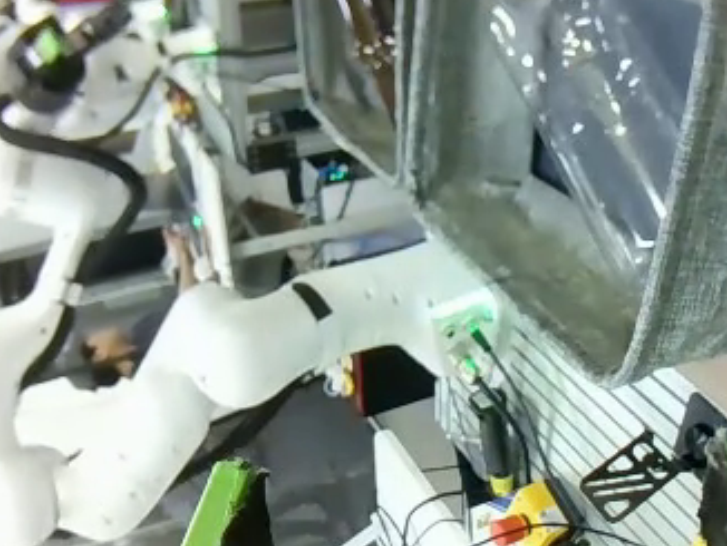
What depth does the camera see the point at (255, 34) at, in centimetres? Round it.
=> 228 centimetres.
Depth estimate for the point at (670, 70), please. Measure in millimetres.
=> 449 millimetres.
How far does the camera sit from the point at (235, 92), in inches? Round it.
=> 86 inches.
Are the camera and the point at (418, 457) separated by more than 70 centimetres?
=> Yes.
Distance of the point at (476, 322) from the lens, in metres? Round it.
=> 1.02 metres.
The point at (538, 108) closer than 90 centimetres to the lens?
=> Yes.
